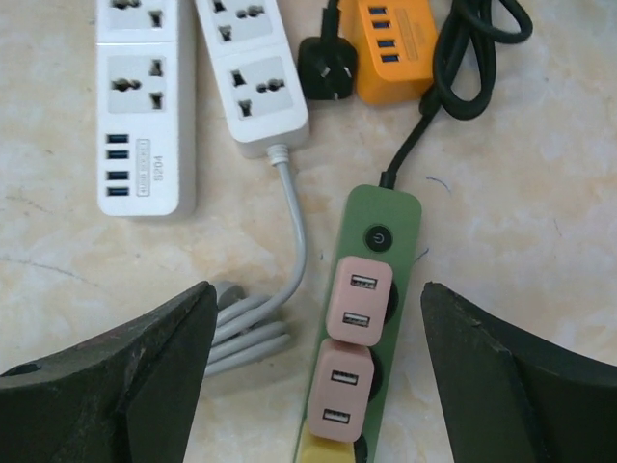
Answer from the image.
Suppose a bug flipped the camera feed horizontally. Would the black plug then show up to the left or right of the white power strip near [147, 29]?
Left.
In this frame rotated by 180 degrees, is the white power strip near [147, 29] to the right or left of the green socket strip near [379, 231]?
Right.
